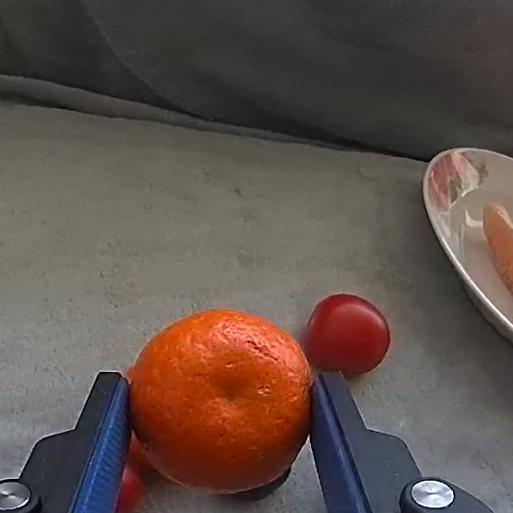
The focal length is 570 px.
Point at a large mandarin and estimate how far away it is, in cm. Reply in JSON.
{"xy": [220, 398], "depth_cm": 10.7}
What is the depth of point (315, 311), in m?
0.218
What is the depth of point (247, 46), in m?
0.286
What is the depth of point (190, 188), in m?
0.274
